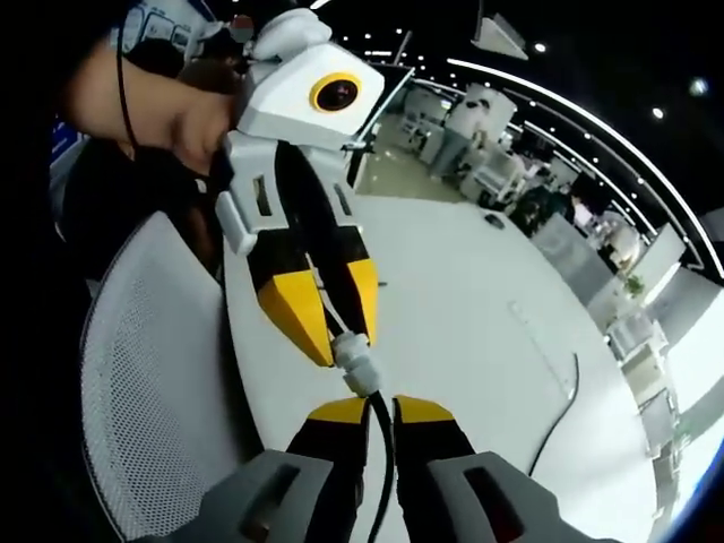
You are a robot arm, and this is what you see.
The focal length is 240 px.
Kindly provide the distance between the gland at <353, 360> and pixel <411, 134>. (in inches)
around 200.9in
What's the distance between pixel <457, 198> and pixel <508, 413>? (in inches)
around 134.7in
Check whether the distance from the camera to pixel <562, 332> is below 9in.
no
Give me the depth of pixel <290, 273>. (in inches)
around 3.7in
is the gland at <353, 360> behind pixel <508, 413> depth-wise
no
For the log: distance between pixel <562, 332> and pixel <545, 154>? (in inches)
around 132.0in
Pixel <411, 134> vs pixel <457, 198>: is the first one nearer the camera?
no
how far away is pixel <290, 273> from pixel <382, 446>
(in inches)
around 10.1in
